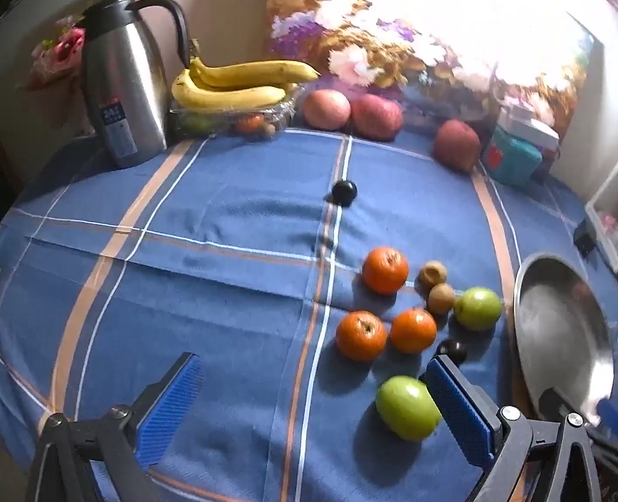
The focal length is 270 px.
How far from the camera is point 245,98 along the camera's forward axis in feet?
1.025

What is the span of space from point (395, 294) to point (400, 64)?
0.368 metres

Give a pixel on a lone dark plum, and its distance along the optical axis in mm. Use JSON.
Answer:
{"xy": [344, 192], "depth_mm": 279}

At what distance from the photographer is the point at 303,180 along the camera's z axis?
306mm

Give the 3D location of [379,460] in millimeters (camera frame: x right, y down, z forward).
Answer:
(51, 149, 144)

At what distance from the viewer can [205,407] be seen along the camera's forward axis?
16.1 centimetres

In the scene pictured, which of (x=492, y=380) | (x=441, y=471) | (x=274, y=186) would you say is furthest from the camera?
(x=274, y=186)

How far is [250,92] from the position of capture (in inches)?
12.38

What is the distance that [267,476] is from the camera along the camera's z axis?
0.133 meters

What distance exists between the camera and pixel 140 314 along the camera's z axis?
19.8 centimetres

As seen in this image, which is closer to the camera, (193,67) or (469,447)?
(469,447)

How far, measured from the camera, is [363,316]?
18.7 centimetres

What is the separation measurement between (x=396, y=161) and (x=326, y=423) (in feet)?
1.072

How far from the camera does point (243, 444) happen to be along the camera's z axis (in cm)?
14.7

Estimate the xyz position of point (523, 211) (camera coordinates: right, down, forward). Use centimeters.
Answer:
(33.7, -7.2, 32.2)

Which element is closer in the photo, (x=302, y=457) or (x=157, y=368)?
(x=302, y=457)

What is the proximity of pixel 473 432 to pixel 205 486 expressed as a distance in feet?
0.586

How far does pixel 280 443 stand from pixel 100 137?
1.431 ft
